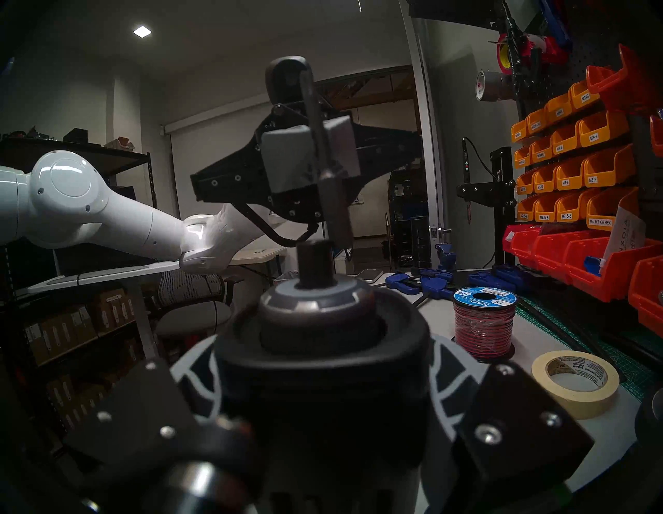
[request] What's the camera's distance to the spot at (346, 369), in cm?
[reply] 6.4 cm.
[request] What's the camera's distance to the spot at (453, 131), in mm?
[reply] 1548 mm.
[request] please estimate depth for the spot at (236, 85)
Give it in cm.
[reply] 243.7 cm.
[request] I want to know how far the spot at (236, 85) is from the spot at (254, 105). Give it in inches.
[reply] 12.7 in.
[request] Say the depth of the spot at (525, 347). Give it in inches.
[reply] 13.8 in.
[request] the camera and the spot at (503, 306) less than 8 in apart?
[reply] Nope.
